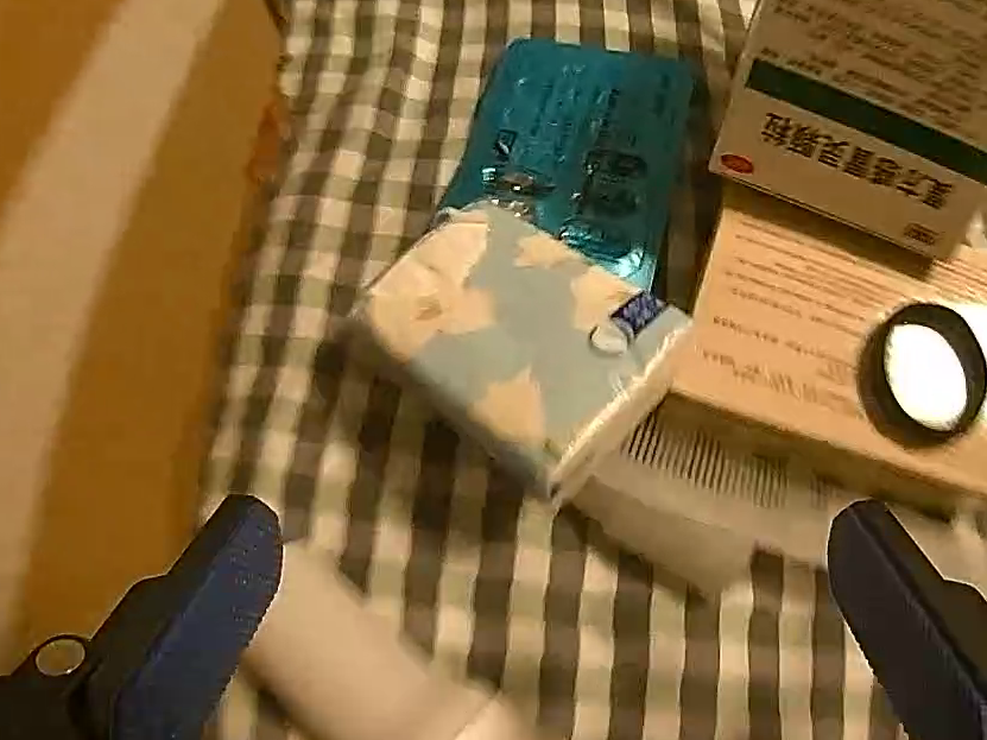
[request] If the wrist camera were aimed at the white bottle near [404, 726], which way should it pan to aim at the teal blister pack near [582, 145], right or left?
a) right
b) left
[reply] a
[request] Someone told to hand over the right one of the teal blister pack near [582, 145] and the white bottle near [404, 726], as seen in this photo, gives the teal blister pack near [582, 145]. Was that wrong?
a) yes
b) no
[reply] b
